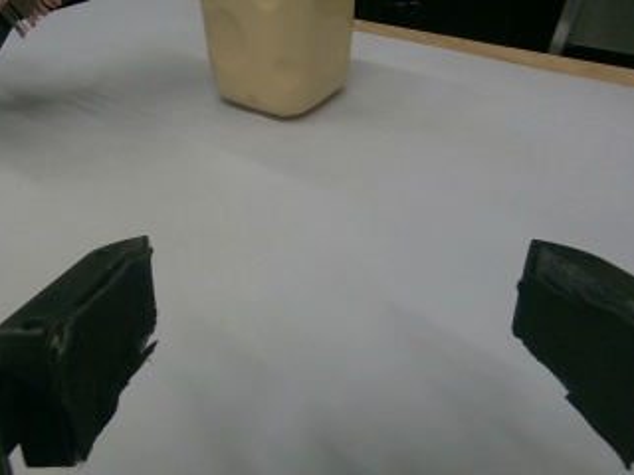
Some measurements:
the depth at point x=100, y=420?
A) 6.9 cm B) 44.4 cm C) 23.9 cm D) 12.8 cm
A) 6.9 cm
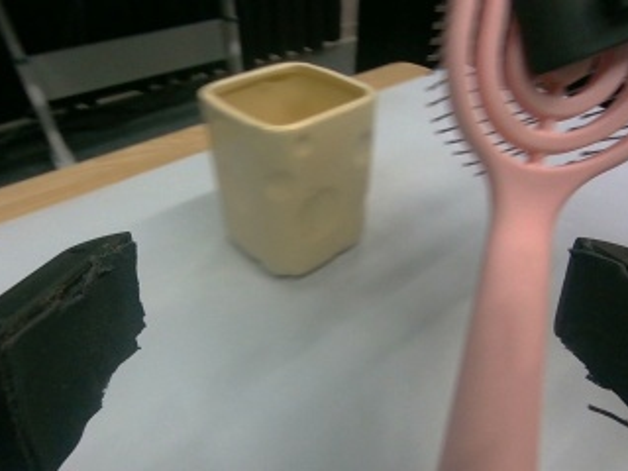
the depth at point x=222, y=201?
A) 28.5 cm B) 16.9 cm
A) 28.5 cm
